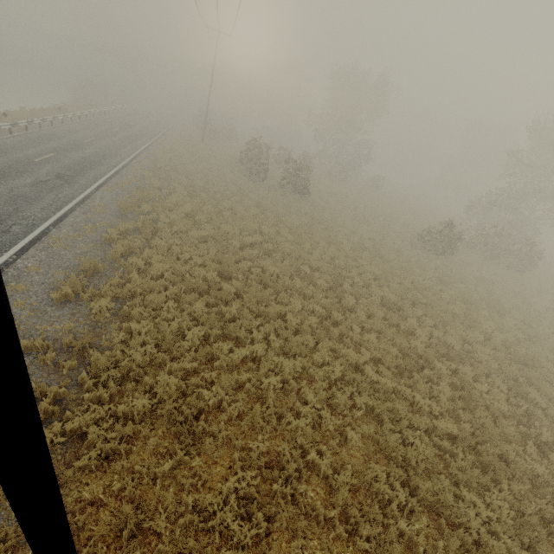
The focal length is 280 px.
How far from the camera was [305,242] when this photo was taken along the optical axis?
53.7 feet

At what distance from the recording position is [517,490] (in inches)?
263

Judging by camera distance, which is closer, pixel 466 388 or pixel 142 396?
pixel 142 396

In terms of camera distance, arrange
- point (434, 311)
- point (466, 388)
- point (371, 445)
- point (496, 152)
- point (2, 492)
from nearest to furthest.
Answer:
point (2, 492), point (371, 445), point (466, 388), point (434, 311), point (496, 152)

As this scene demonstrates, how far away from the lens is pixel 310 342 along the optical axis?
9367 mm

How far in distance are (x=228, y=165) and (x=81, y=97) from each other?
105ft

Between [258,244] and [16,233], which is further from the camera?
[258,244]

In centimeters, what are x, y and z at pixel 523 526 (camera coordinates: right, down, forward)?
(535, 543, 602)

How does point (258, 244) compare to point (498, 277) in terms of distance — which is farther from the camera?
point (498, 277)

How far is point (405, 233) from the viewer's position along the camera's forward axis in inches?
944

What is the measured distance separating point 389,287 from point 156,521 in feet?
44.0

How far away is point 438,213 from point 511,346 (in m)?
30.9

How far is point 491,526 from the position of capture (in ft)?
19.3

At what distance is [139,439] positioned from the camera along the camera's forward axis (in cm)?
585

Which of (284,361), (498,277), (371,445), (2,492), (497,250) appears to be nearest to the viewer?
(2,492)

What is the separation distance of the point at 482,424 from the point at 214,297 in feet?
30.0

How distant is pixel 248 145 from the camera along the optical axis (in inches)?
1118

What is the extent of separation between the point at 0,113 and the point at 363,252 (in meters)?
29.9

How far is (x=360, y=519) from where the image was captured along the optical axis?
543 cm

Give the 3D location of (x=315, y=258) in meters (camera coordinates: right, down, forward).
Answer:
(2.10, -1.01, 15.09)

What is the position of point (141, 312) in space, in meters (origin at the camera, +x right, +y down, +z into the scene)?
(-4.08, 1.08, 8.34)

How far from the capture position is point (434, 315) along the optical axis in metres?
12.6
